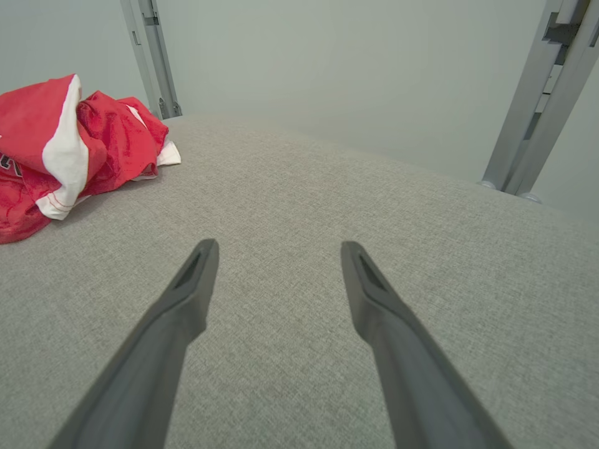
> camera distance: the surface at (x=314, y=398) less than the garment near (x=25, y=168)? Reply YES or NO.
YES.
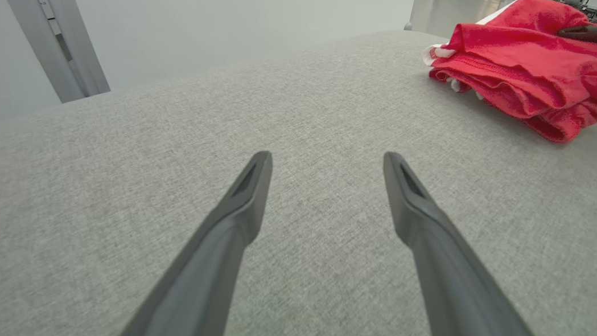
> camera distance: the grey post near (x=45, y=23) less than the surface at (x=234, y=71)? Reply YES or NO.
NO.
